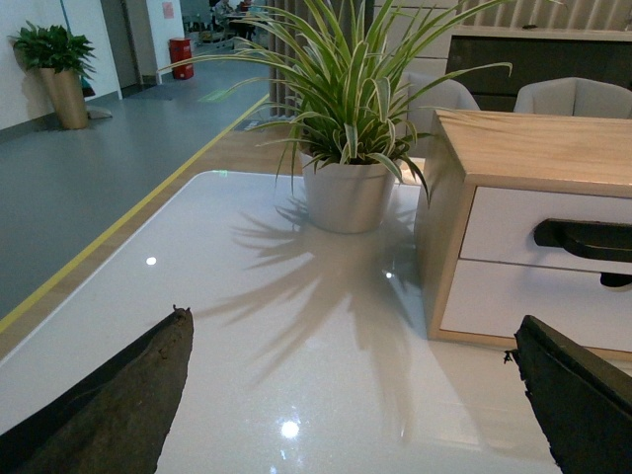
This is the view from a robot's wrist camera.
The cabinet is how far from the camera? Use a full sentence.

Seen from the camera, the cabinet lies at a depth of 419 millimetres.

How wide should I open the fingers to get around the white pot? Use a full sentence.

The span of the white pot from edge to edge is 146 millimetres.

Which of the handle and the white pot is the camera farther from? Use a full sentence.

Between the handle and the white pot, the greater distance from the camera belongs to the white pot.

I'm wondering how far the cabinet at (x=513, y=149) is from the white pot at (x=348, y=196). Use a full sentence.

The real-world distance between the white pot and the cabinet is approximately 262 millimetres.

